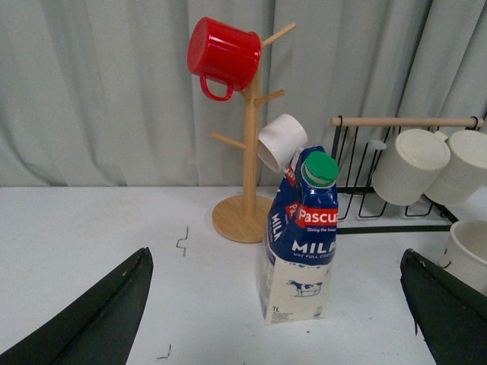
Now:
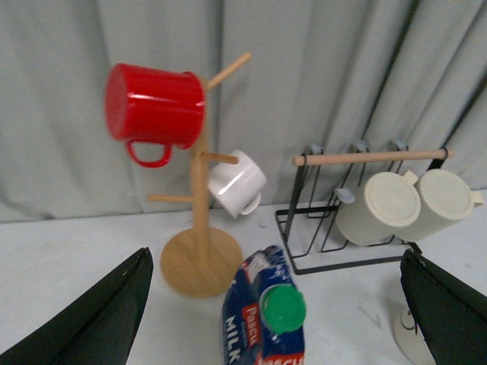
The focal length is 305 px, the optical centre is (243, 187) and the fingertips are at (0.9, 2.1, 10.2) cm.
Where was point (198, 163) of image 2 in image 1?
[252, 108]
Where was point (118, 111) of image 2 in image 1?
[197, 55]
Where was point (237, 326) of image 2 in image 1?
[281, 218]
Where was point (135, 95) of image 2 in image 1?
[212, 37]
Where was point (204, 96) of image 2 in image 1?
[260, 49]
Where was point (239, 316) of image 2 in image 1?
[283, 212]
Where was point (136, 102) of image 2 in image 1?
[212, 42]
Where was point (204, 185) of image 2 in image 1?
[255, 133]
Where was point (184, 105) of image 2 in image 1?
[246, 52]
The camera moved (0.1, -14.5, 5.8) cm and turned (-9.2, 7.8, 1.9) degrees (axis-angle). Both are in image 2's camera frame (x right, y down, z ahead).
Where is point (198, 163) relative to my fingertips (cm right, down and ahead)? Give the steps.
In image 1: (252, 108)
Lens distortion: small
With the camera's turn undone = (252, 108) rotated by (9.2, -7.8, -1.9) degrees = (206, 53)
Parallax in y = 53 - 163 = -110 px
Pixels from centre = 53 - 187 = -134 px
Depth = (focal length * move down - pixels from centre * move ahead) / parallax = (305 * (-14.5) - (-134) * 5.8) / (-110) = (-4422.5 - (-777.2)) / (-110) = -3645.3 / (-110) = 33.1 cm
Right of the camera = (x - centre x) * depth / focal length = (198 - 243) * 33.1 / 305 = -4.9 cm
Down from the camera = (y - centre y) * depth / focal length = (163 - 187) * 33.1 / 305 = -2.6 cm
From the fingertips = (right, down, depth) - fingertips = (-4.9, -2.6, 33.1) - (0.9, 2.1, 10.2) = (-5.8, -4.7, 22.9) cm
Would the fingertips close on that exact spot? no
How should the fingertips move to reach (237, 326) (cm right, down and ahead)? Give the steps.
In image 1: (281, 218)
Lens distortion: small
With the camera's turn undone = (281, 218) rotated by (9.2, -7.8, -1.9) degrees = (239, 168)
Parallax in y = 168 - 326 = -158 px
Pixels from centre = 168 - 187 = -19 px
Depth = (focal length * move down - pixels from centre * move ahead) / parallax = (305 * (-14.5) - (-19) * 5.8) / (-158) = (-4422.5 - (-110.2)) / (-158) = -4312.3 / (-158) = 27.3 cm
Right of the camera ≈ -0.5 cm
Down from the camera ≈ 12.6 cm
From the fingertips = (right, down, depth) - fingertips = (-0.5, 12.6, 27.3) - (0.9, 2.1, 10.2) = (-1.4, 10.5, 17.1) cm
Would the fingertips close on that exact spot? no
